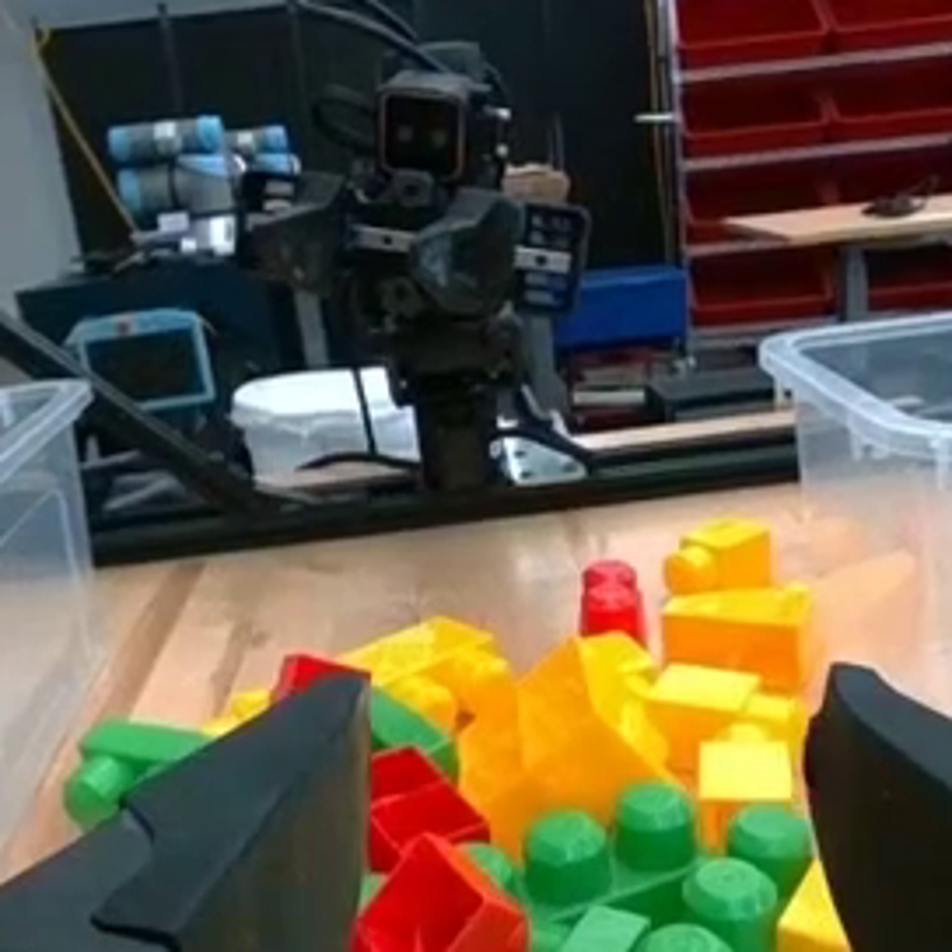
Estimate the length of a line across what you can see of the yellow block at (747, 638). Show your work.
True size ≈ 6.6 cm
Endpoints: (663, 638), (813, 638)
Size in pixels = 813 - 663 = 150 px
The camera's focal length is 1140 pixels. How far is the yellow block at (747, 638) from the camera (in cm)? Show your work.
Distance = focal length · true size / size in pixels = 1140 · 6.6 / 150 = 50.2 cm
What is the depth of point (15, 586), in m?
0.461
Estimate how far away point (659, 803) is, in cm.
34.9
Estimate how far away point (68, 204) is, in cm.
483.3
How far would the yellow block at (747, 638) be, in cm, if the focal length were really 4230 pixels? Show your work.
Distance = focal length · true size / size in pixels = 4230 · 6.6 / 150 = 186.1 cm
